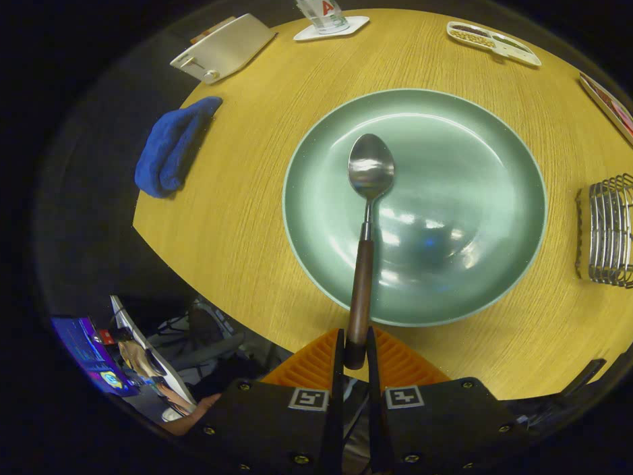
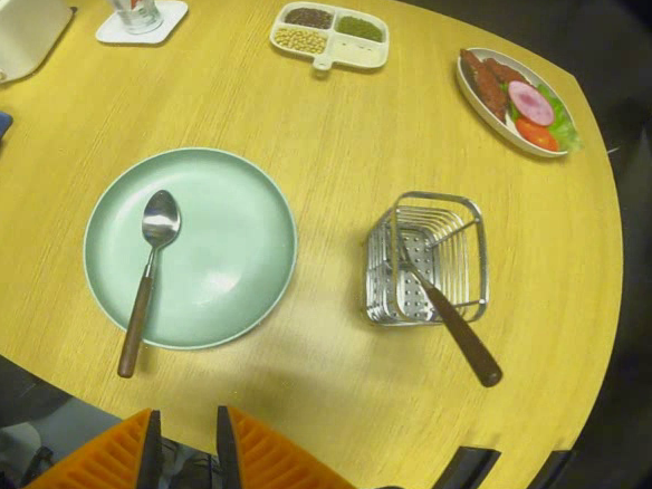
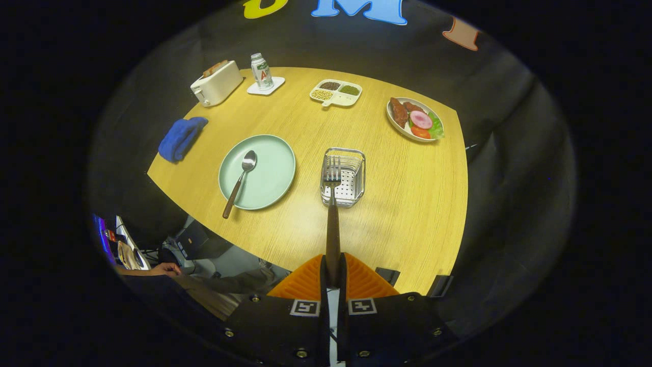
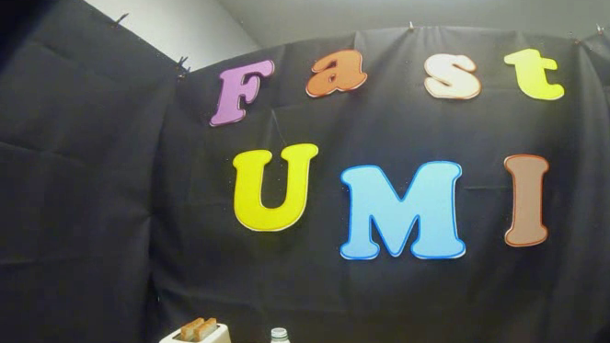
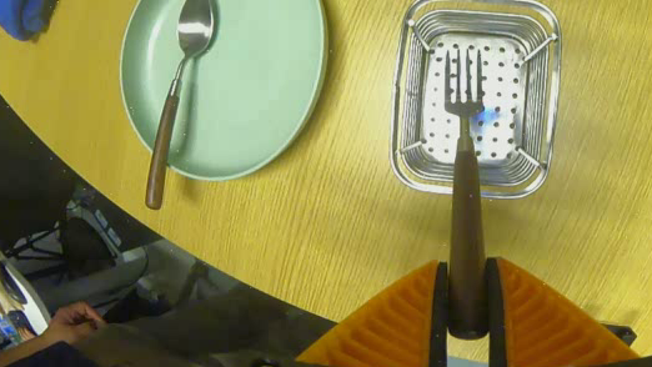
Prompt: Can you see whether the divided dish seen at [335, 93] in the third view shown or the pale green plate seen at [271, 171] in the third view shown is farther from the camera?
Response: The divided dish

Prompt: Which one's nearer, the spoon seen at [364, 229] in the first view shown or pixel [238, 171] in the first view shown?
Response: The spoon seen at [364, 229] in the first view shown

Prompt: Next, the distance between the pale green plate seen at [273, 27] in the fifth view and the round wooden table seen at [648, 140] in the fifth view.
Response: 29.9 centimeters

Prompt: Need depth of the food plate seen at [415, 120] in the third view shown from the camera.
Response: 42.6 centimeters

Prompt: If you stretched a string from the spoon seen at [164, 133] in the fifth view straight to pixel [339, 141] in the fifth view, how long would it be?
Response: 14.6 centimeters

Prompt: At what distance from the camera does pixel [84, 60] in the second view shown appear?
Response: 41.4 centimeters

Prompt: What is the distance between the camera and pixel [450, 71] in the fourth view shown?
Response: 94.7 centimeters

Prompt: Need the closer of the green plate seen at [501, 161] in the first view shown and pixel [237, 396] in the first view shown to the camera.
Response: Pixel [237, 396] in the first view shown

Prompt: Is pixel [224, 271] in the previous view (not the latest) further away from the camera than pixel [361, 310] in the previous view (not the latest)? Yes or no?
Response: Yes

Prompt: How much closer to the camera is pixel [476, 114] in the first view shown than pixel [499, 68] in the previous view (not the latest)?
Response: 77.0 centimeters

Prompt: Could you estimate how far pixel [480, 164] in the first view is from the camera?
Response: 13.6 centimeters

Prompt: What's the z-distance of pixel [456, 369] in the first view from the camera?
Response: 13.4 centimeters

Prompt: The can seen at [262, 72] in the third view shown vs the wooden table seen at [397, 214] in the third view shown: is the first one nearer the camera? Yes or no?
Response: No

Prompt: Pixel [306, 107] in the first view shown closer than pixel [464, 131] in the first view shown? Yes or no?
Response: No

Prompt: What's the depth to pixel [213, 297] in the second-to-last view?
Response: 100.2 centimeters

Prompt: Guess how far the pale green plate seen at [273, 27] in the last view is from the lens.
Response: 30.1 centimeters

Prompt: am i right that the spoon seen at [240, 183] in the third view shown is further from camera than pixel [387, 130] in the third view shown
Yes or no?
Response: No

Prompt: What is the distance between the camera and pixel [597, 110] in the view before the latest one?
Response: 68.0 centimeters

